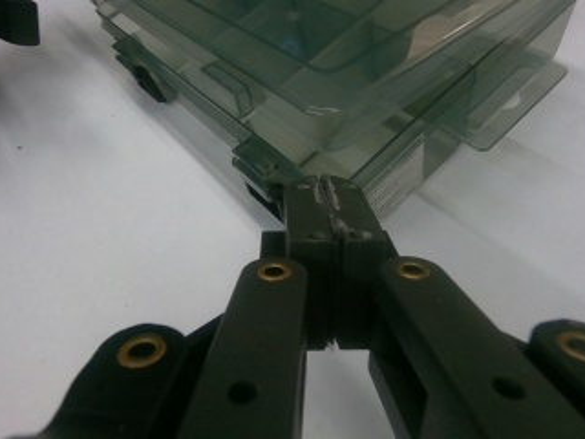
Query: What distance is the surface at (501,154) from the camera at? Give it in inches. Digits only.
Result: 6.2
Query: Estimate the distance between the camera and the latch at (264,169). Give it in inches. Digits only.
Result: 5.5
Query: From where the camera stands, is the surface at (520,299) or the surface at (214,277) closer?
Result: surface at (520,299)
Query: Would the surface at (225,161) be farther from the viewpoint than the surface at (492,295)? True or false?
Result: True.
Query: Along the viewing direction, how far away is the surface at (565,156)? Give it in inches. Digits only.
Result: 5.9
Query: Work out how far the surface at (196,229) is from the camera's viewpoint. Give it in inches. Digits only.
Result: 6.9
